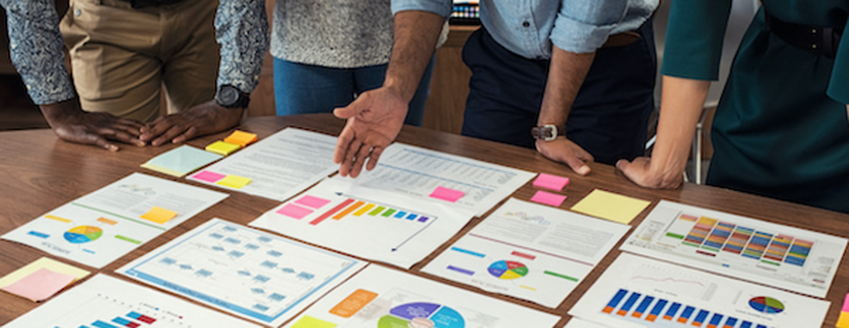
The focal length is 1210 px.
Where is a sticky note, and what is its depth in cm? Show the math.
Location: (181, 160)
Endpoints: (142, 166), (222, 156)
Size in pixels = sqrt((222 - 142)**2 + (166 - 156)**2) = 81 px
Physical size ~ 13.1 cm
Depth = focal length * physical size / size in pixels = 1210 * 13.1 / 81 = 195.7 cm
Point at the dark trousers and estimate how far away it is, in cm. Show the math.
Location: (593, 105)
Endpoints: (470, 91), (653, 102)
Size in pixels = sqrt((653 - 470)**2 + (102 - 91)**2) = 183 px
Physical size ~ 32.2 cm
Depth = focal length * physical size / size in pixels = 1210 * 32.2 / 183 = 212.9 cm
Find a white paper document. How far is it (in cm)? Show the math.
Location: (367, 222)
Endpoints: (251, 222), (457, 231)
Size in pixels = sqrt((457 - 251)**2 + (231 - 222)**2) = 206 px
Physical size ~ 29.4 cm
Depth = focal length * physical size / size in pixels = 1210 * 29.4 / 206 = 172.7 cm
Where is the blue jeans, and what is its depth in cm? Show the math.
Location: (336, 88)
Endpoints: (275, 85), (429, 91)
Size in pixels = sqrt((429 - 275)**2 + (91 - 85)**2) = 154 px
Physical size ~ 29.6 cm
Depth = focal length * physical size / size in pixels = 1210 * 29.6 / 154 = 232.6 cm
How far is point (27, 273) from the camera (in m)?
1.584
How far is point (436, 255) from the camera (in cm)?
163.5
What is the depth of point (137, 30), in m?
2.295
